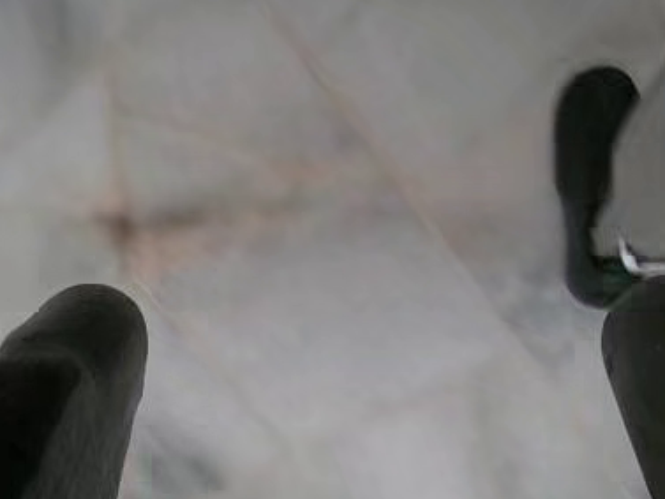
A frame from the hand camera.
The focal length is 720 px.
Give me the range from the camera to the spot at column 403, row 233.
The spot at column 403, row 233 is at a depth of 60.0 cm.

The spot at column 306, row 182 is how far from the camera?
Looking through the camera, the spot at column 306, row 182 is about 59.8 cm away.

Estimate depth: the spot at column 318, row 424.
From the viewpoint of this photo, the spot at column 318, row 424 is 62.3 cm away.

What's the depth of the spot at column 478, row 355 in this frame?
In camera coordinates, the spot at column 478, row 355 has a depth of 61.1 cm.

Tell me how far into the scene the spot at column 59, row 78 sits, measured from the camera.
Relative to the camera, the spot at column 59, row 78 sits at a depth of 59.6 cm.

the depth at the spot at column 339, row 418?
Relative to the camera, the spot at column 339, row 418 sits at a depth of 62.2 cm.

